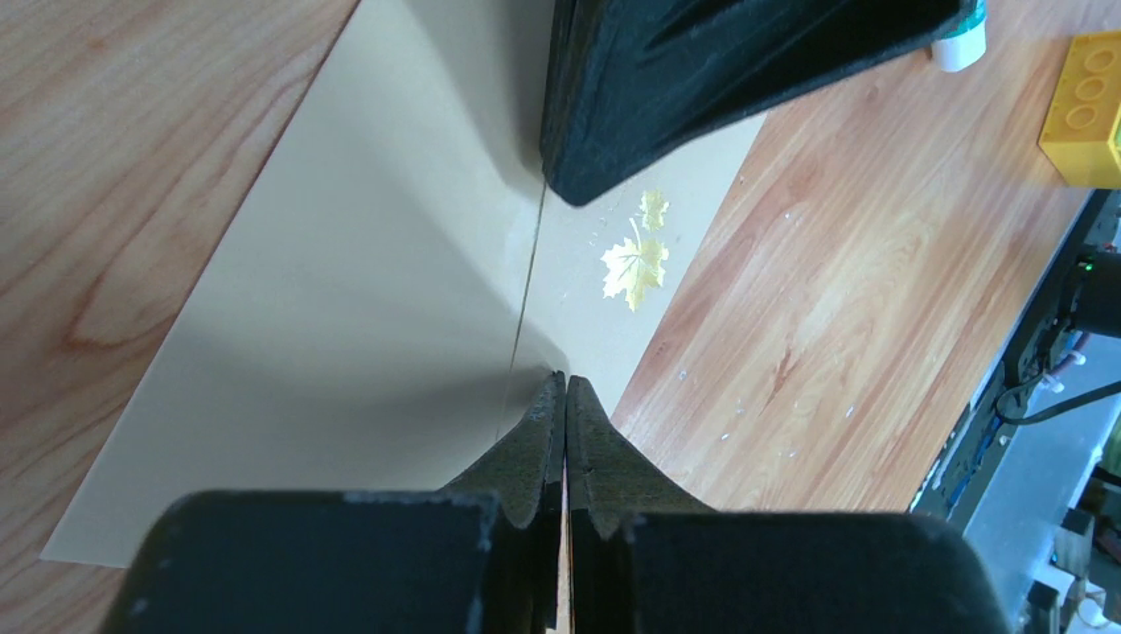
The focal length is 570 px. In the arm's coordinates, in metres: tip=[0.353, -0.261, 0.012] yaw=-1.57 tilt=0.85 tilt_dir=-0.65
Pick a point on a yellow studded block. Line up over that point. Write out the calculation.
Yellow studded block: pixel (1084, 115)
Going straight down, the gripper lands at: (554, 383)
Offset right in the image ≈ 0.356 m
Offset up in the image ≈ 0.093 m
Image right, in the arm's axes = (cos(yaw), sin(yaw)) = (cos(-1.57), sin(-1.57)) = (0.001, -1.000)
Image up, in the arm's axes = (-sin(yaw), cos(yaw)) = (1.000, 0.001)
Move = offset right × image right + offset up × image up = 0.356 × (0.001, -1.000) + 0.093 × (1.000, 0.001) = (0.093, -0.356) m
Goal = tip + move = (0.353, -0.261) + (0.093, -0.356) = (0.446, -0.617) m
Distance to move = √(0.093² + (-0.356)²) = 0.368 m
Already lined up (within 0.02 m)? 0.368 ≥ 0.02, so no
